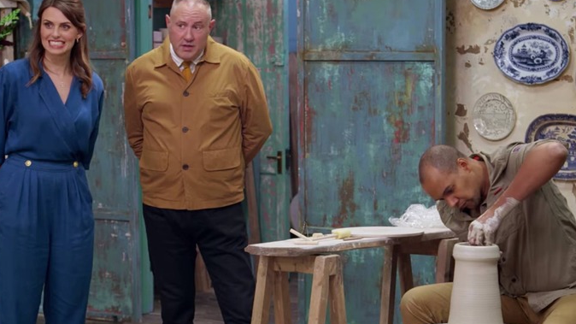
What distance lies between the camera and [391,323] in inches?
188

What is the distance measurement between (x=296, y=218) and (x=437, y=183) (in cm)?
359

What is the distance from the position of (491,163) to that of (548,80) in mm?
1162

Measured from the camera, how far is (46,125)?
438 cm

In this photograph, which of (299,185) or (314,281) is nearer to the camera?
(314,281)

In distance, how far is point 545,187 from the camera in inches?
158

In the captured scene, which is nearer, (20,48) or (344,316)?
(344,316)

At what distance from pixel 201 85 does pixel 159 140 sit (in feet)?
0.97

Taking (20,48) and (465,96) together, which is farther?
(20,48)

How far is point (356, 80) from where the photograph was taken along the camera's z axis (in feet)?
18.0

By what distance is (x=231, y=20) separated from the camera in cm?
745

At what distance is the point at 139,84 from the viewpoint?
15.7 feet

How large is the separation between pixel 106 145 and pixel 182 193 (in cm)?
193

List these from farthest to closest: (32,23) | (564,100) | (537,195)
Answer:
(32,23), (564,100), (537,195)

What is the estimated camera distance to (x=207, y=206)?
4665 millimetres

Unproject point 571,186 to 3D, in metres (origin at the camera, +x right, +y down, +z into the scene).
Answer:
(1.30, 0.11, 5.04)

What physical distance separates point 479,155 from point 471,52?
129 cm

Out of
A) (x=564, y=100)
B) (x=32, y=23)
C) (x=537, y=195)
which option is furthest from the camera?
(x=32, y=23)

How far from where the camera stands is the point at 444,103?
5.28 meters

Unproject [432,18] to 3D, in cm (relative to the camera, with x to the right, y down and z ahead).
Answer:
(69, -68, 523)

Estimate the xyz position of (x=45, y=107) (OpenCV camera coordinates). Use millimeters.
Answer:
(-968, -218, 4389)

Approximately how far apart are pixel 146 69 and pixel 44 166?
0.67 meters

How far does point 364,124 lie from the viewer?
5.47 m
